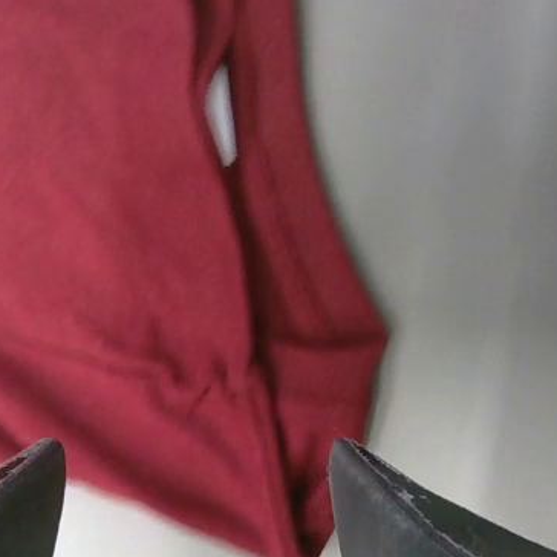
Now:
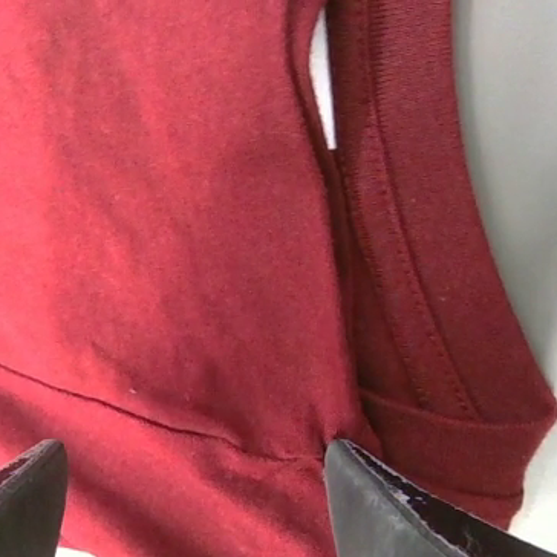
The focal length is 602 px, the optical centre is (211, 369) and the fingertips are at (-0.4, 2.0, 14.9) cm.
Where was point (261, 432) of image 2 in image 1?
[190, 369]
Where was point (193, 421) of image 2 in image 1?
[142, 365]
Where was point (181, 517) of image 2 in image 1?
[136, 443]
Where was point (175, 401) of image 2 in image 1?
[129, 350]
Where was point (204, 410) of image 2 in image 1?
[149, 355]
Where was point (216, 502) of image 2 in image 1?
[161, 429]
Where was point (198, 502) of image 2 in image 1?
[148, 430]
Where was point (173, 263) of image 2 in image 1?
[127, 246]
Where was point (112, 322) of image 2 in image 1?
[85, 292]
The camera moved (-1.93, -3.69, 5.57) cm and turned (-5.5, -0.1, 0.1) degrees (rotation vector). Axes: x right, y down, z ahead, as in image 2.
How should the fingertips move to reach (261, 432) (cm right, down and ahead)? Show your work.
Same point in image 1: (190, 369)
Lens distortion: small
Corrected for the turn = (190, 369) rotated by (5.5, 0.1, -0.1) degrees = (191, 311)
Parallax in y = 311 - 432 = -121 px
Pixels from centre = 311 - 369 = -58 px
Depth = (focal length * move down - pixels from centre * move ahead) / parallax = (602 * (-3.69) - (-58) * 5.57) / (-121) = (-2221.38 - (-323.06)) / (-121) = -1898.32 / (-121) = 15.7 cm
Right of the camera = (x - centre x) * depth / focal length = (261 - 211) * 15.7 / 602 = 1.3 cm
Down from the camera = (y - centre y) * depth / focal length = (432 - 369) * 15.7 / 602 = 1.6 cm
Offset = (right, down, depth) - fingertips = (1.3, 1.6, 15.7) - (-0.4, 2.0, 14.9) = (1.7, -0.4, 0.8) cm
Between the fingers? maybe
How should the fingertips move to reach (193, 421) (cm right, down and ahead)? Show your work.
Same point in image 1: (142, 365)
Lens distortion: small
Corrected for the turn = (142, 365) rotated by (5.5, 0.1, -0.1) degrees = (143, 307)
Parallax in y = 307 - 421 = -114 px
Pixels from centre = 307 - 369 = -62 px
Depth = (focal length * move down - pixels from centre * move ahead) / parallax = (602 * (-3.69) - (-62) * 5.57) / (-114) = (-2221.38 - (-345.34)) / (-114) = -1876.04 / (-114) = 16.5 cm
Right of the camera = (x - centre x) * depth / focal length = (193 - 211) * 16.5 / 602 = -0.5 cm
Down from the camera = (y - centre y) * depth / focal length = (421 - 369) * 16.5 / 602 = 1.4 cm
Offset = (right, down, depth) - fingertips = (-0.5, 1.4, 16.5) - (-0.4, 2.0, 14.9) = (-0.1, -0.6, 1.6) cm
Between the fingers? maybe
